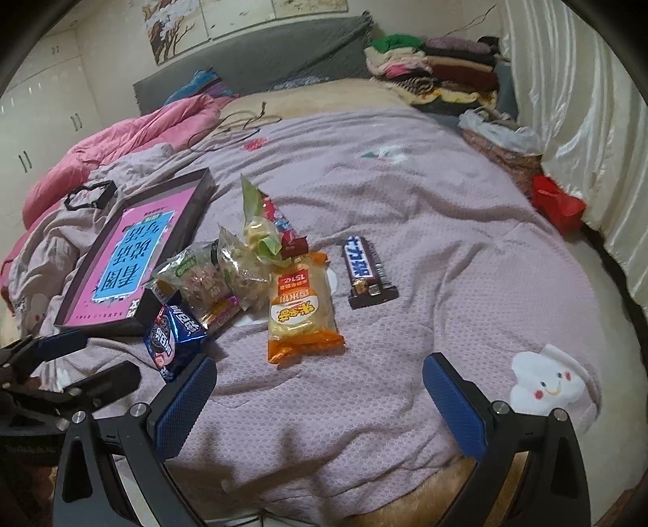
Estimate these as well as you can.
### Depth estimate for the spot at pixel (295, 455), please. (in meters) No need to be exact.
roughly 0.13 meters

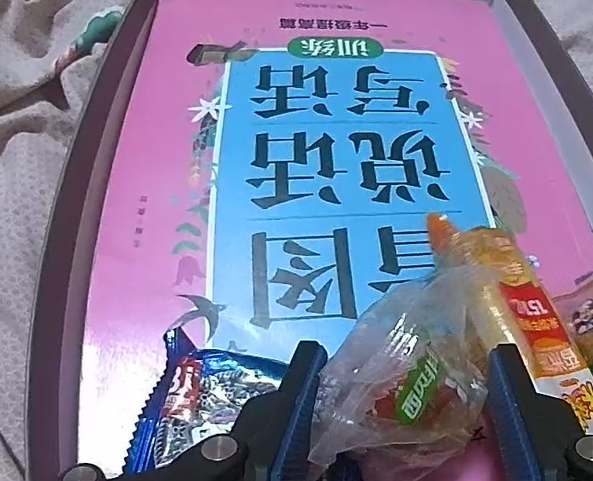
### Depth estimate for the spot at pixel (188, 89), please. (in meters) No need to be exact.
roughly 0.23 meters

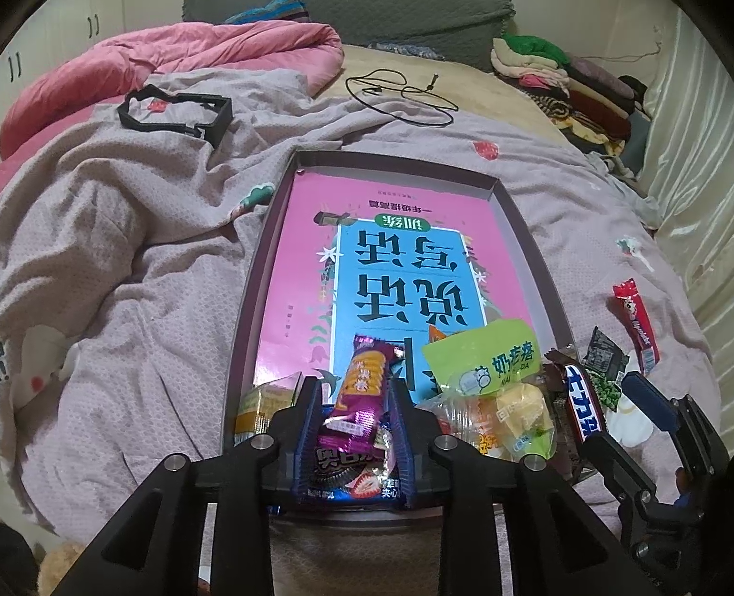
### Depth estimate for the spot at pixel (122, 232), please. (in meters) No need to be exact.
roughly 0.18 meters

